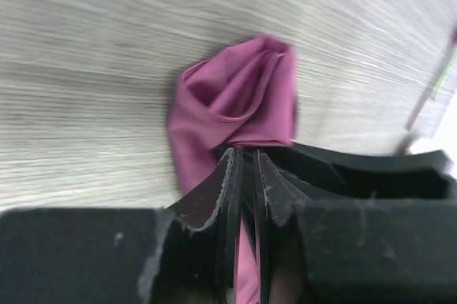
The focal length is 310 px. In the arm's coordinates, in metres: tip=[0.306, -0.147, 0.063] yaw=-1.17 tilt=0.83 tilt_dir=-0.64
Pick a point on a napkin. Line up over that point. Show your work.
Napkin: pixel (237, 95)
Going straight down, the gripper lands at: (201, 126)
Offset right in the image ≈ 0.025 m
Offset up in the image ≈ 0.012 m
Image right, in the arm's axes = (cos(yaw), sin(yaw)) = (cos(-1.17), sin(-1.17)) = (0.390, -0.921)
Image up, in the arm's axes = (-sin(yaw), cos(yaw)) = (0.921, 0.390)
Move = offset right × image right + offset up × image up = 0.025 × (0.390, -0.921) + 0.012 × (0.921, 0.390) = (0.021, -0.018) m
New position = tip + move = (0.306, -0.147) + (0.021, -0.018) = (0.327, -0.165) m
Length of the move = √(0.021² + (-0.018)²) = 0.028 m
Lined up before the move (within 0.02 m)? 0.028 ≥ 0.02, so no
